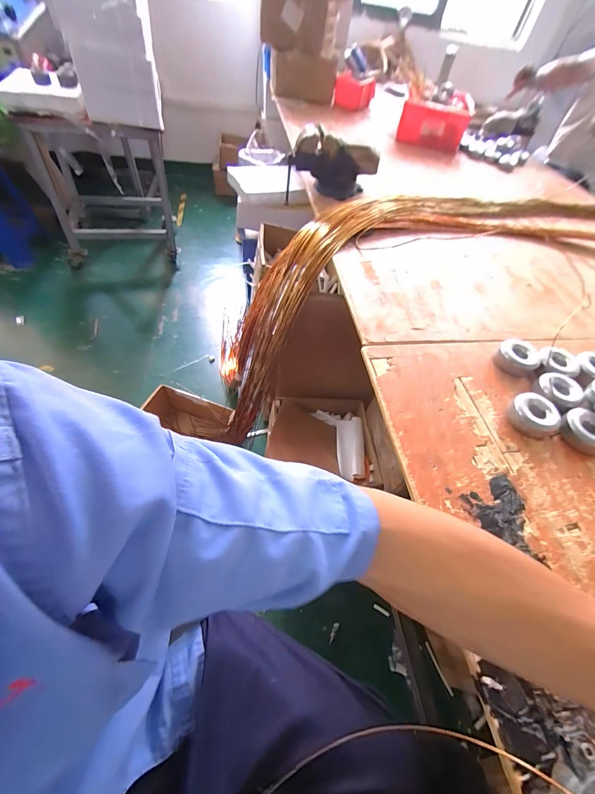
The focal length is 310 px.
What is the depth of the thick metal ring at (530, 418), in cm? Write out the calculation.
Endpoints: (506, 415), (560, 415)
Actual size: about 9.0 cm
Size in the image = 560 - 506 = 54 px
Depth = focal length * actual size / size in the image = 310 * 9.0 / 54 = 51.7 cm
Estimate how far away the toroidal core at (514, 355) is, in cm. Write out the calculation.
Endpoints: (493, 358), (541, 358)
Actual size: about 9.2 cm
Size in the image = 541 - 493 = 48 px
Depth = focal length * actual size / size in the image = 310 * 9.2 / 48 = 59.4 cm
